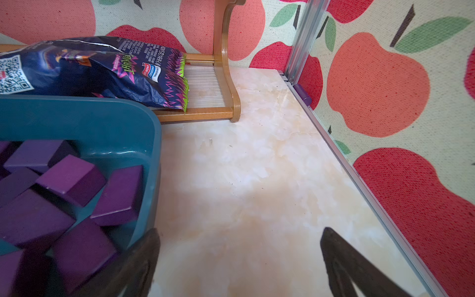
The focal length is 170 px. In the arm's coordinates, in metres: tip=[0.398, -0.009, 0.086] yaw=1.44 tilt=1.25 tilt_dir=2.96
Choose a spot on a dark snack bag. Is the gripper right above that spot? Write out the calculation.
Dark snack bag: pixel (103, 66)
Where the gripper would land: (226, 266)
Gap right in the image ~ -0.147 m
Gap up in the image ~ 0.141 m
Image right, in the arm's axes = (cos(yaw), sin(yaw)) = (cos(1.44), sin(1.44)) = (0.130, 0.991)
Image up, in the arm's axes = (-sin(yaw), cos(yaw)) = (-0.991, 0.130)
Move = gap right * image right + gap up * image up = -0.147 * (0.130, 0.991) + 0.141 * (-0.991, 0.130) = (-0.159, -0.127) m
Goal = tip + move = (0.398, -0.009) + (-0.159, -0.127) = (0.239, -0.136) m
Length of the move = sqrt((-0.159)**2 + (-0.127)**2) = 0.203 m
Lined up (within 0.02 m)? 0.203 >= 0.02, so no
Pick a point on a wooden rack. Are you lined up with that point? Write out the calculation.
Wooden rack: pixel (228, 111)
Where the gripper would land: (226, 266)
Gap right in the image ~ -0.011 m
Gap up in the image ~ 0.171 m
Image right, in the arm's axes = (cos(yaw), sin(yaw)) = (cos(1.44), sin(1.44)) = (0.130, 0.991)
Image up, in the arm's axes = (-sin(yaw), cos(yaw)) = (-0.991, 0.130)
Move = gap right * image right + gap up * image up = -0.011 * (0.130, 0.991) + 0.171 * (-0.991, 0.130) = (-0.171, 0.011) m
Goal = tip + move = (0.398, -0.009) + (-0.171, 0.011) = (0.227, 0.002) m
Length of the move = sqrt((-0.171)**2 + 0.011**2) = 0.171 m
Lined up (within 0.02 m)? 0.171 >= 0.02, so no
